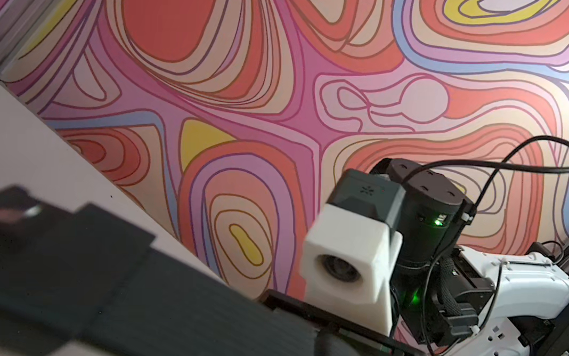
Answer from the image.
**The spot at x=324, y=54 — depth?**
65.1 centimetres

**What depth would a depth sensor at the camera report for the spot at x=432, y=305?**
28.1 centimetres

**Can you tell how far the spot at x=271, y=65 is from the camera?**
67.0 centimetres

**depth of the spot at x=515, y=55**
58.9 centimetres

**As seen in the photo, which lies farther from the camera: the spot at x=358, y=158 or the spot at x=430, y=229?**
the spot at x=358, y=158

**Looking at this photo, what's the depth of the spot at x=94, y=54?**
72.5 centimetres

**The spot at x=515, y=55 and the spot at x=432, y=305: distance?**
53.8 centimetres

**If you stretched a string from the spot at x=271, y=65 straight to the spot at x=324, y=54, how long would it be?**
9.7 centimetres

